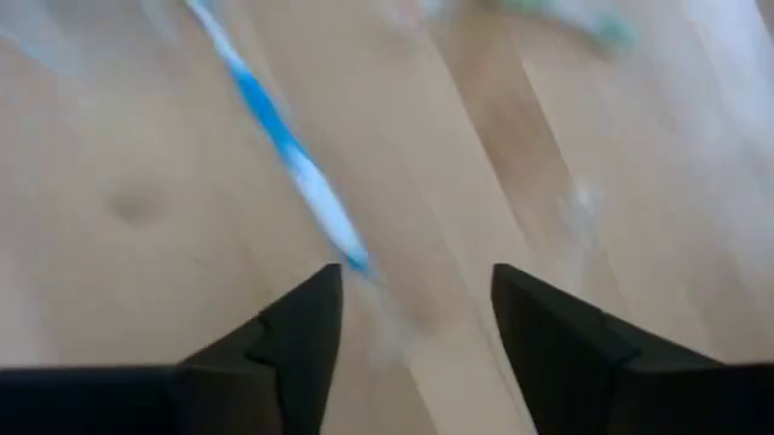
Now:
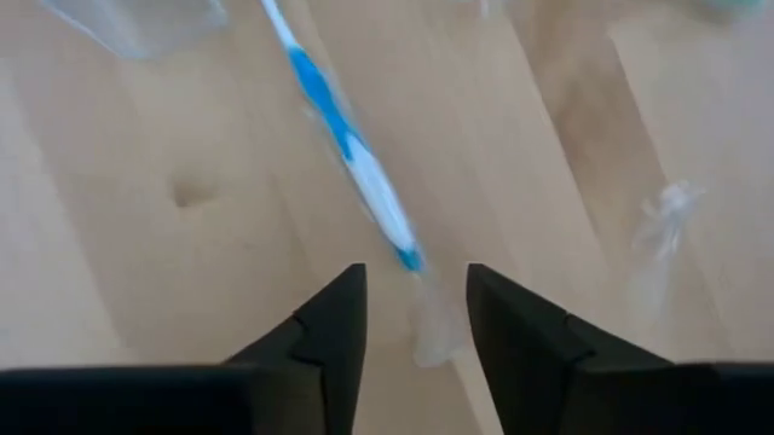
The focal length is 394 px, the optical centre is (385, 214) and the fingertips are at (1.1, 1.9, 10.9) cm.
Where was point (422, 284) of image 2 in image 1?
[372, 288]
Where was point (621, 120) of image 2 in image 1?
[535, 133]
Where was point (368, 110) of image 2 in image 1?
[312, 126]
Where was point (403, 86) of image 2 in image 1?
[344, 104]
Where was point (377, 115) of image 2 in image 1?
[322, 131]
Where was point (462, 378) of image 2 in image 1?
[416, 380]
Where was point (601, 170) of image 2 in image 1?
[522, 177]
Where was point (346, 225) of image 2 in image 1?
[296, 236]
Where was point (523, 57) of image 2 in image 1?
[450, 79]
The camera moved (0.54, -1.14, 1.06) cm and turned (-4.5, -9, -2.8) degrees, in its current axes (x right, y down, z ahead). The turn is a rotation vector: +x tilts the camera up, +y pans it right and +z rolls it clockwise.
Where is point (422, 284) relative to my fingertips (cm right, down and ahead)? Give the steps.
Same point in image 1: (372, 288)
Lens distortion: small
Without the rotation = (372, 288) rotated by (4.5, 9, 2.8) degrees = (431, 257)
Parallax in y = 257 - 284 = -27 px
Pixels from centre = 257 - 214 = 43 px
Depth = (focal length * move down - pixels from centre * move ahead) / parallax = (394 * (-1.14) - 43 * 1.06) / (-27) = (-449.16 - 45.58) / (-27) = -494.74 / (-27) = 18.3 cm
Right of the camera = (x - centre x) * depth / focal length = (422 - 385) * 18.3 / 394 = 1.7 cm
Down from the camera = (y - centre y) * depth / focal length = (284 - 214) * 18.3 / 394 = 3.3 cm
Offset = (right, down, depth) - fingertips = (1.7, 3.3, 18.3) - (1.1, 1.9, 10.9) = (0.6, 1.4, 7.4) cm
Between the fingers? no
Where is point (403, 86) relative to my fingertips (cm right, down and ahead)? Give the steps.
Same point in image 1: (344, 104)
Lens distortion: small
Without the rotation = (344, 104) rotated by (4.5, 9, 2.8) degrees = (412, 70)
Parallax in y = 70 - 86 = -16 px
Pixels from centre = 70 - 214 = -144 px
Depth = (focal length * move down - pixels from centre * move ahead) / parallax = (394 * (-1.14) - (-144) * 1.06) / (-16) = (-449.16 - (-152.64)) / (-16) = -296.52 / (-16) = 18.5 cm
Right of the camera = (x - centre x) * depth / focal length = (403 - 385) * 18.5 / 394 = 0.8 cm
Down from the camera = (y - centre y) * depth / focal length = (86 - 214) * 18.5 / 394 = -6.0 cm
Offset = (right, down, depth) - fingertips = (0.8, -6.0, 18.5) - (1.1, 1.9, 10.9) = (-0.3, -7.9, 7.6) cm
Between the fingers? no
